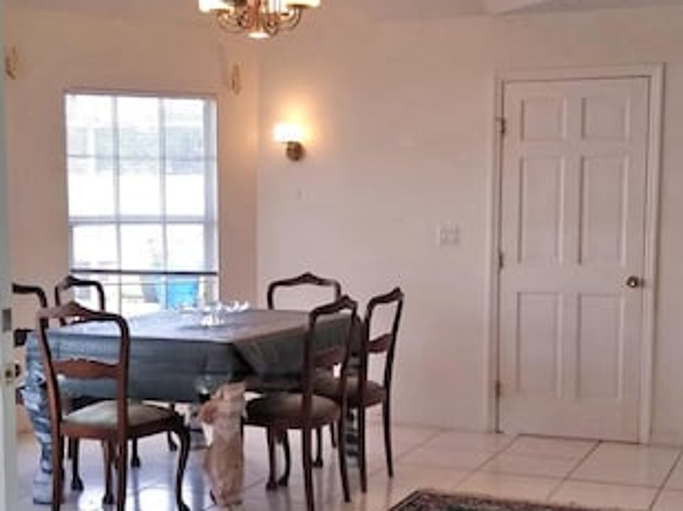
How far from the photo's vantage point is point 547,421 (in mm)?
6277

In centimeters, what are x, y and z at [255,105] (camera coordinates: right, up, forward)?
(-53, 92, 695)

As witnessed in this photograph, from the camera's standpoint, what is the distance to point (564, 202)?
618 cm

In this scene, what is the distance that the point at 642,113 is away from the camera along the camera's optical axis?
599 centimetres

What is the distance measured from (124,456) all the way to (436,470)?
1721 millimetres

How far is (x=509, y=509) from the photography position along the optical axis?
4752 millimetres

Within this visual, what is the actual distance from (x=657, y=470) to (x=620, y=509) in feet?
2.67

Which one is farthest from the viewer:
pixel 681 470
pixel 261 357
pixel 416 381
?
pixel 416 381

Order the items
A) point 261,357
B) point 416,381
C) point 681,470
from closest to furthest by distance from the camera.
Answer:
point 261,357 < point 681,470 < point 416,381

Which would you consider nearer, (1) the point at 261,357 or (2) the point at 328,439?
(1) the point at 261,357

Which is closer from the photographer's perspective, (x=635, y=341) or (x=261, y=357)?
(x=261, y=357)

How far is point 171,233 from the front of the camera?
22.3 feet

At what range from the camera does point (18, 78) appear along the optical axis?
6.14 metres

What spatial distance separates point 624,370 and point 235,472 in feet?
8.40

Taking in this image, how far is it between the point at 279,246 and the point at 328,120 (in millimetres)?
834

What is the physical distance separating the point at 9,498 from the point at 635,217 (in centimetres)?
419

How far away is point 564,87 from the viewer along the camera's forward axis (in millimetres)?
6152

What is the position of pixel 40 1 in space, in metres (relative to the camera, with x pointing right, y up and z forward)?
(-1.63, 1.37, 6.13)

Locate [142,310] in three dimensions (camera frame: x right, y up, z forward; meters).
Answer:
(-1.19, -0.33, 6.65)

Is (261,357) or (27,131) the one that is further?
(27,131)

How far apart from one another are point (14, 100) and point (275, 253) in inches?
70.8

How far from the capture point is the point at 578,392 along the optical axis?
621 centimetres

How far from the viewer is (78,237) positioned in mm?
6503
